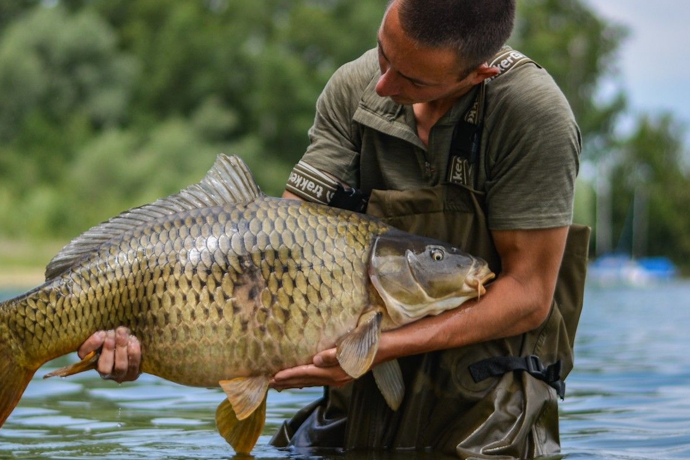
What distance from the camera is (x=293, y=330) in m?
3.70

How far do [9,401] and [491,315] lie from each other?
4.99ft

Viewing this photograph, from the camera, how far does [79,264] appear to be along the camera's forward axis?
386 cm

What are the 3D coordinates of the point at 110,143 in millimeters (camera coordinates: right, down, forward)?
(-8679, -3215, 45590)

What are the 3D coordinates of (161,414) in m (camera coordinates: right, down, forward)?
(-0.91, 0.91, 6.12)

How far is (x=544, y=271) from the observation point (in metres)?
3.90

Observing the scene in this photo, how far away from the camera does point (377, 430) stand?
14.1 feet

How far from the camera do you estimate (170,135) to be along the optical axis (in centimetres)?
4860

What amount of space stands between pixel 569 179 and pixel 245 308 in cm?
108

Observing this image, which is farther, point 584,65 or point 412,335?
point 584,65

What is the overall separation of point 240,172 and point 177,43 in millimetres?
55522

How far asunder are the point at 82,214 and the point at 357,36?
24.4m

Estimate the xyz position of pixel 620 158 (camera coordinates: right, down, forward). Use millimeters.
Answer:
(15154, -3966, 68995)

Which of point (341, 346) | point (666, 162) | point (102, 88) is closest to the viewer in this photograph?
point (341, 346)

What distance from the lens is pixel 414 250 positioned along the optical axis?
3.76 m

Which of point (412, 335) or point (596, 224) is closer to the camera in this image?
point (412, 335)

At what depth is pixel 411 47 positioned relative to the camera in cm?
360

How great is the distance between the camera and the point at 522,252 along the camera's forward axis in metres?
3.90

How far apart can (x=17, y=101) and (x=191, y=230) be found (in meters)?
51.6

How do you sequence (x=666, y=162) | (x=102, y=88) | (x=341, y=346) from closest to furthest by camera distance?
(x=341, y=346) < (x=102, y=88) < (x=666, y=162)

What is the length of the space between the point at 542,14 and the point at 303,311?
196 ft

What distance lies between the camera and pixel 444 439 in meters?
4.16

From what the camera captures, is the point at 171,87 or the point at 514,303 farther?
the point at 171,87
